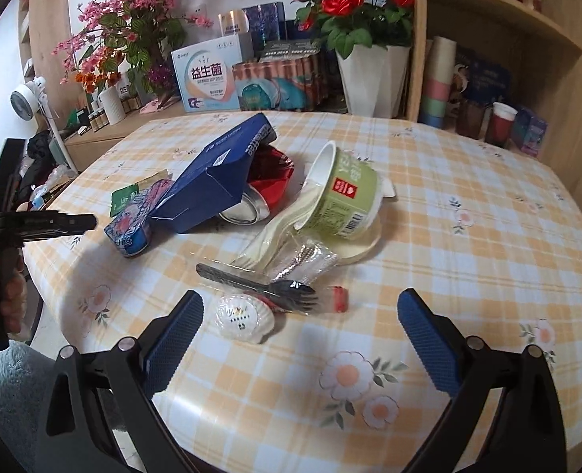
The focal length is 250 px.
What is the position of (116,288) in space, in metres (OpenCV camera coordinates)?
(-0.199, 0.061, 0.224)

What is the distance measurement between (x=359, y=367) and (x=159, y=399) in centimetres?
16.4

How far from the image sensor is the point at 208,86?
2.066 ft

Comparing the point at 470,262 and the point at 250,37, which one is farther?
the point at 250,37

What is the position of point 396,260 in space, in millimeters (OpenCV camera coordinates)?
(102, 24, 221)

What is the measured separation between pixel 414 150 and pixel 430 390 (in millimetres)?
364

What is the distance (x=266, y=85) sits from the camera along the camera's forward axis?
1.663 feet

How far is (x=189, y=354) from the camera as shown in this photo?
0.177 metres

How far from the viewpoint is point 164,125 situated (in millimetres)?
580

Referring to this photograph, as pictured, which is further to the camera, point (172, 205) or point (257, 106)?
point (257, 106)

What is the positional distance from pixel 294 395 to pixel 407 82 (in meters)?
0.635

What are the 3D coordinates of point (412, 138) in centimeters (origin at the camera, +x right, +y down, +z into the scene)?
(22.5, -18.0, 39.1)

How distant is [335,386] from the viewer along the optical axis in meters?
0.153

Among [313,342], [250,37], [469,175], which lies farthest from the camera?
[250,37]

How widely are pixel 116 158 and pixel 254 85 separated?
0.394 metres

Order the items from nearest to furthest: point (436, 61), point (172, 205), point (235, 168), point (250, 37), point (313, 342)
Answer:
point (313, 342) < point (235, 168) < point (172, 205) < point (436, 61) < point (250, 37)

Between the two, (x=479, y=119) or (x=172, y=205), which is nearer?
(x=172, y=205)

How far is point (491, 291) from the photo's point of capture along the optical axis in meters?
0.180

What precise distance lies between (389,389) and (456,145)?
1.469ft

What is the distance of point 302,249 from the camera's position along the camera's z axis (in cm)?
20.2

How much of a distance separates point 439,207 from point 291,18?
741mm

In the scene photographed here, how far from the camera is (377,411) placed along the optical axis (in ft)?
0.442

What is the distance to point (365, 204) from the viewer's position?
193 mm
